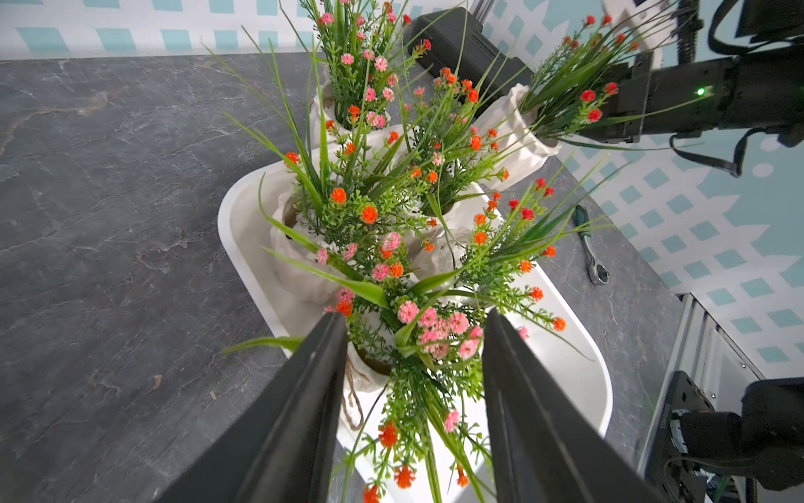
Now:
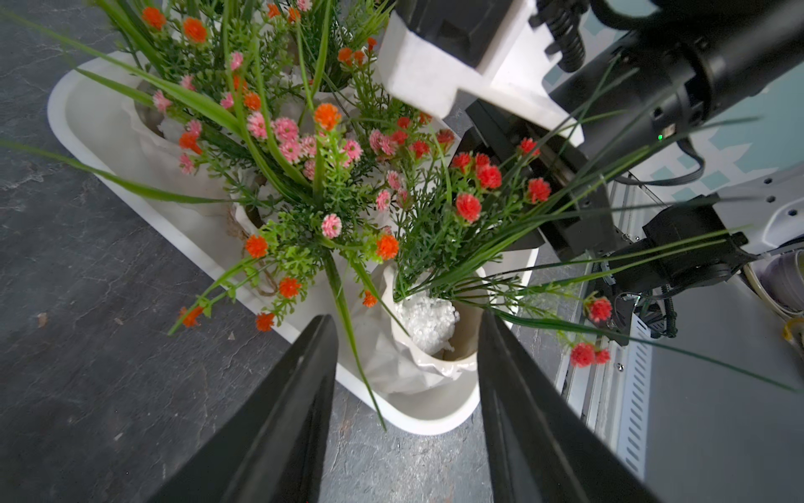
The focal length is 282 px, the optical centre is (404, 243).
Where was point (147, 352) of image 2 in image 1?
hidden
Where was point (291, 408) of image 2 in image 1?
on the gripper
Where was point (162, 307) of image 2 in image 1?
[249, 389]
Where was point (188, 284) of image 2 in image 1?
[274, 367]
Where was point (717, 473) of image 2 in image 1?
out of view
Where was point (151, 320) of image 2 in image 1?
[238, 400]
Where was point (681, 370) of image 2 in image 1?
out of view
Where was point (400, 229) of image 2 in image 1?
hidden
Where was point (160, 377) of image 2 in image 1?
hidden
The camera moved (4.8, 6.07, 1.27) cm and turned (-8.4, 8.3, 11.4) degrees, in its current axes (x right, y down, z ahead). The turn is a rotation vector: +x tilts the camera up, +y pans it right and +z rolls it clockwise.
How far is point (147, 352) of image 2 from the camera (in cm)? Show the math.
In image 1: hidden, so can't triangulate
Depth by eye ≈ 20.5 cm
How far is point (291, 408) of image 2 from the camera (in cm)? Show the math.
In image 1: it moves with the camera, so can't triangulate
Depth by eye ≈ 6.1 cm
